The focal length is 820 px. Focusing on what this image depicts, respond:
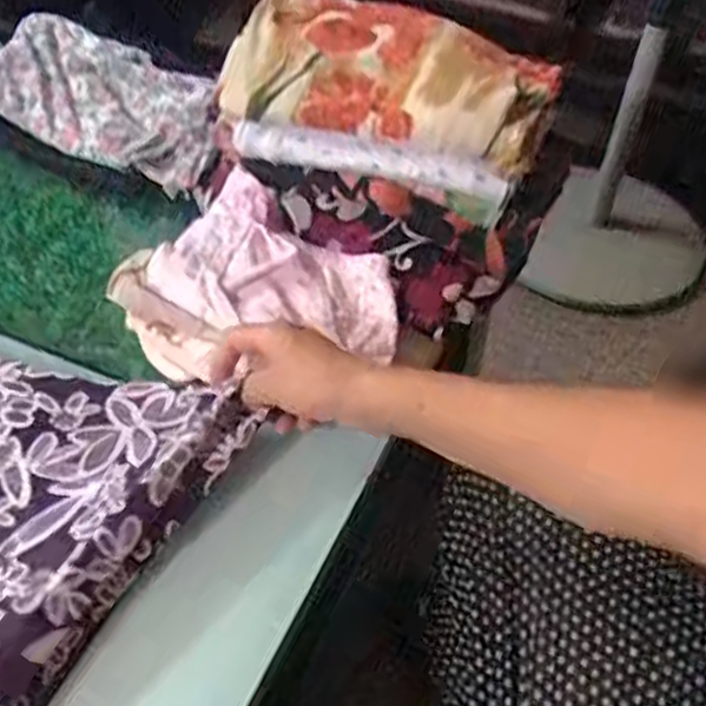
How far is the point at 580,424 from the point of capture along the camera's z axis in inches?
16.39

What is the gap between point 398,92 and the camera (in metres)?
0.644

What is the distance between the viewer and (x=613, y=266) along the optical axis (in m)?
1.317

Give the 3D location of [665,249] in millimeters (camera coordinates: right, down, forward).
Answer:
(507, -168, 1326)

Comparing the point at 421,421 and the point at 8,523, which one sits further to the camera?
the point at 8,523

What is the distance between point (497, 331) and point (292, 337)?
2.711ft

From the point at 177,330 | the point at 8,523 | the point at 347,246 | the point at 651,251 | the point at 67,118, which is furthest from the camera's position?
the point at 651,251

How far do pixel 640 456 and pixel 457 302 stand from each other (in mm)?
288

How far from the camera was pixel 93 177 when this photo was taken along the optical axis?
830 mm

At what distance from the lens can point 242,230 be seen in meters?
0.680

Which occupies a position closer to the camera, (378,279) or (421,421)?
(421,421)

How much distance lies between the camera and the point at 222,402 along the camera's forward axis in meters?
0.546

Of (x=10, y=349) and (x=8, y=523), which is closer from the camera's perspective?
(x=8, y=523)

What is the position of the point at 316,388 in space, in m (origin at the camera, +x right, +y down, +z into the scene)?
(-0.022, 0.022, 0.501)

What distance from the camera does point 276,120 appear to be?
0.667m

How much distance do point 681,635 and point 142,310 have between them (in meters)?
0.446

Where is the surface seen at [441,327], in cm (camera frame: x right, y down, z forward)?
(7.1, -2.1, 65.7)

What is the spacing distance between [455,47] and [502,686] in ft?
1.583

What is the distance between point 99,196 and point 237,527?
37.9 centimetres

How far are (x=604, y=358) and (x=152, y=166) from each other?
2.745 ft

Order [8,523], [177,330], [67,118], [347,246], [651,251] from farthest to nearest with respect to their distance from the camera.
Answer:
[651,251]
[67,118]
[347,246]
[177,330]
[8,523]

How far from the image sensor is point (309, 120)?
2.170 ft

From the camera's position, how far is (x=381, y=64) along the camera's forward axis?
0.672m
